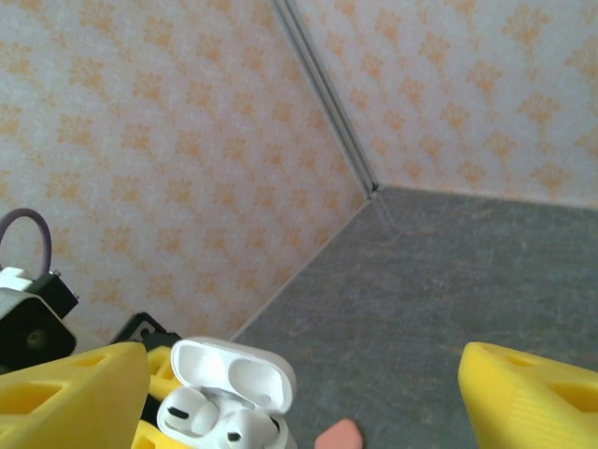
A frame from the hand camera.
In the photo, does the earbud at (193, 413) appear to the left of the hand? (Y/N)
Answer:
Y
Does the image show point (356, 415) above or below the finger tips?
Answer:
below
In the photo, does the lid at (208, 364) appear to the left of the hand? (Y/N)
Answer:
Y
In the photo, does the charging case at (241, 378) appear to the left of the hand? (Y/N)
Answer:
Y
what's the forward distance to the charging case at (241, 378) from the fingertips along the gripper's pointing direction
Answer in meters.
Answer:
0.04 meters
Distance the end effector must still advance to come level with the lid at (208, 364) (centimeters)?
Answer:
4 centimeters
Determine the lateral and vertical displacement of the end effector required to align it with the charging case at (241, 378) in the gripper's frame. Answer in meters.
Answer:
left: 0.03 meters, down: 0.05 meters
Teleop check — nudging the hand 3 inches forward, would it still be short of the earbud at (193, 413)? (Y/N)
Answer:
N
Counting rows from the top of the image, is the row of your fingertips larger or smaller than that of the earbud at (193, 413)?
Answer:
smaller
